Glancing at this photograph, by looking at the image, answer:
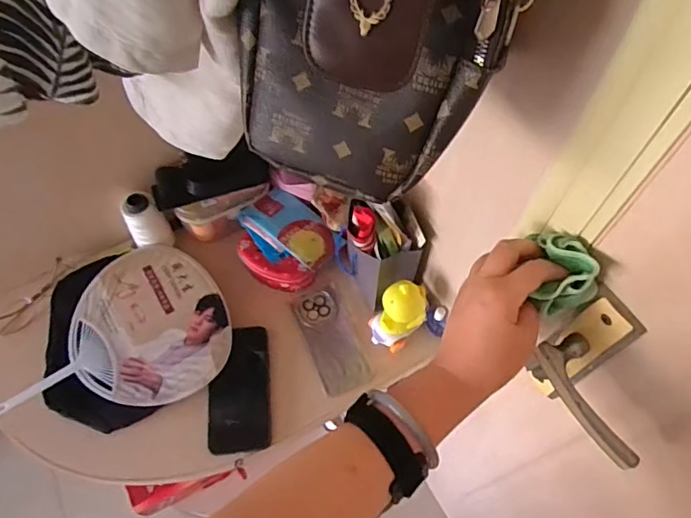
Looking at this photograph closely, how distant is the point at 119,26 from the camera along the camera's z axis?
0.954 feet

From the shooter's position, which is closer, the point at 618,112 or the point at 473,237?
the point at 618,112

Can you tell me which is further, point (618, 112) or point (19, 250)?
point (19, 250)

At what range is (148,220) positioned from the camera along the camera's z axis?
2.416ft

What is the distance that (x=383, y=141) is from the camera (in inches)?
11.85

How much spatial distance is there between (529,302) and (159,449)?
0.772m

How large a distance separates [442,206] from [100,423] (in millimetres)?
502

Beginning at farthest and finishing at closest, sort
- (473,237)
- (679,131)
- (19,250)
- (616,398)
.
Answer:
(19,250) → (473,237) → (616,398) → (679,131)

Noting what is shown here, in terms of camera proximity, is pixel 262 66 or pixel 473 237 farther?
pixel 473 237

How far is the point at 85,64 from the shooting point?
1.233 ft

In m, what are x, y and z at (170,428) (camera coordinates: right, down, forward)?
(-0.311, 0.301, 0.938)

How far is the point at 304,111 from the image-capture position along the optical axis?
1.017 ft

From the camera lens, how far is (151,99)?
45.7 centimetres

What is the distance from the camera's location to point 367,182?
0.319m

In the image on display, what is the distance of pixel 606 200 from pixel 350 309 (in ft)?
1.467

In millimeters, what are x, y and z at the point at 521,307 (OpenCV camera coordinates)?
(139, 38, 406)

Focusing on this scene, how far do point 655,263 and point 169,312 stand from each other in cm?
58.7

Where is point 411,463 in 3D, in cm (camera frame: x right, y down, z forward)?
(4.7, 14.7, 37.2)

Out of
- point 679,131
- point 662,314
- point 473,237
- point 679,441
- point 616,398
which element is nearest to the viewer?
point 679,131

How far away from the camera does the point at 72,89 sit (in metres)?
0.389

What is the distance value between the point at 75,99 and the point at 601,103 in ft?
1.241

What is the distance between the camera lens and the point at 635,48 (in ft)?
0.978

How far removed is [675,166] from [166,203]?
61.1 centimetres
